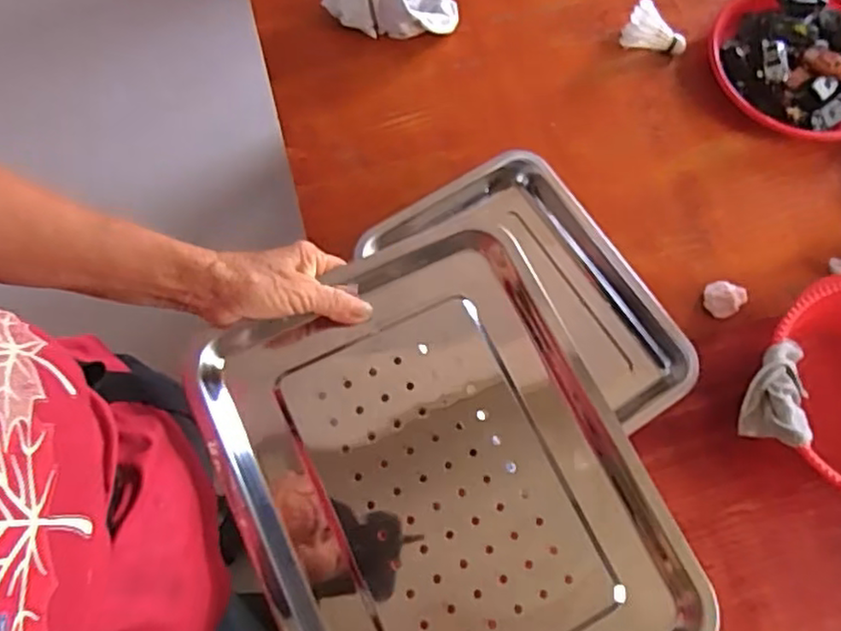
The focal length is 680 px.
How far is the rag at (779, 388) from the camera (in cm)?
70.0
